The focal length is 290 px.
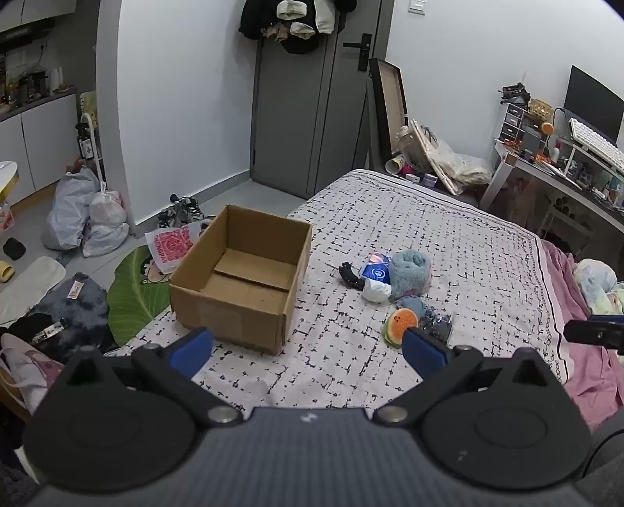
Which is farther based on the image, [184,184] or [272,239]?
[184,184]

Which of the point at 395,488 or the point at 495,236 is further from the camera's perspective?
the point at 495,236

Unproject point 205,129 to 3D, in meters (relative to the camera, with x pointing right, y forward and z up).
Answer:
(-0.567, 1.411, 0.718)

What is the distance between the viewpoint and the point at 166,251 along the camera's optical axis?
3.743 ft

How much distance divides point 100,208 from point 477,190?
5.480 ft

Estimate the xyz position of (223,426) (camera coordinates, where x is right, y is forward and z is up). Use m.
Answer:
(-0.019, 0.055, -0.037)

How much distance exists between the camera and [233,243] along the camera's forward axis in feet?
1.73

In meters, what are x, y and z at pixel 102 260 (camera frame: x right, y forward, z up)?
(-0.967, 1.118, -0.003)

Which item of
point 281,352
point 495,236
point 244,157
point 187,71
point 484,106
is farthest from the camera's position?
point 244,157

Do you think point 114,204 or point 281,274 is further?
point 114,204

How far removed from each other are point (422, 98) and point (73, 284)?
1834 mm

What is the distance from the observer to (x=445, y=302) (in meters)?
0.48

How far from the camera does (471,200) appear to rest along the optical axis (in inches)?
40.29

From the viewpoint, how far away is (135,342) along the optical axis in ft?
1.18

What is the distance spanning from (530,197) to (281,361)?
4.095 feet

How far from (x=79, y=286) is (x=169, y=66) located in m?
1.07

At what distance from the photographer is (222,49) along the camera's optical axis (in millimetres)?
1206

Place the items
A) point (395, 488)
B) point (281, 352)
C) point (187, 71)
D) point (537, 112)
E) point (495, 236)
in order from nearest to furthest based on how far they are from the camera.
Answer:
point (395, 488) < point (281, 352) < point (495, 236) < point (537, 112) < point (187, 71)

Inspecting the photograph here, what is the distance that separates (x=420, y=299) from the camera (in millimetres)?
494

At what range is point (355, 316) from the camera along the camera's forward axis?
0.46 metres

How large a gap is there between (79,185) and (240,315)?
53.50 inches

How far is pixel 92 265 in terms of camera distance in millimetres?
1082

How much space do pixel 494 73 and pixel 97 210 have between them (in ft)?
6.34
